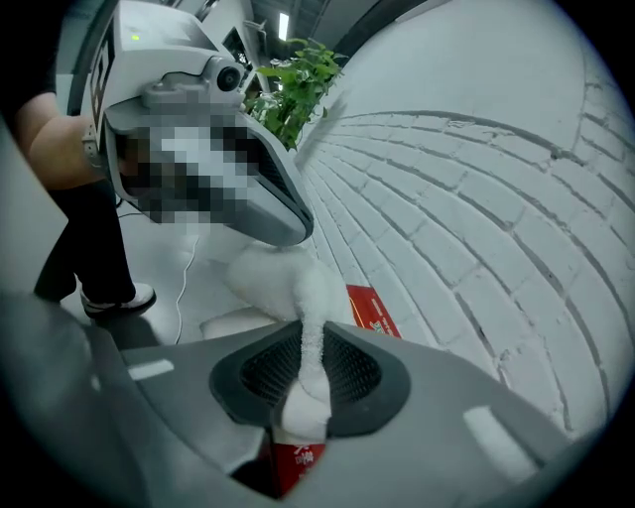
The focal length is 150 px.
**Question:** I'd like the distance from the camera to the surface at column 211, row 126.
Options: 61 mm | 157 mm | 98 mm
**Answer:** 61 mm

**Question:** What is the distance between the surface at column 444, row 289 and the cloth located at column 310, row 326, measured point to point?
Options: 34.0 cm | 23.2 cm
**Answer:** 23.2 cm

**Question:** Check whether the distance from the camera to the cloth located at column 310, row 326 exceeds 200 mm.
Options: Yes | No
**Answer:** No

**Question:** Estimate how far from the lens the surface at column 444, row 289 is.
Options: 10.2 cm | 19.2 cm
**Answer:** 19.2 cm

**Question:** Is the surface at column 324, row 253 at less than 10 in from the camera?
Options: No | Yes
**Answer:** No

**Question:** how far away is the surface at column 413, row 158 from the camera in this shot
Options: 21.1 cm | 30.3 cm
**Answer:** 30.3 cm

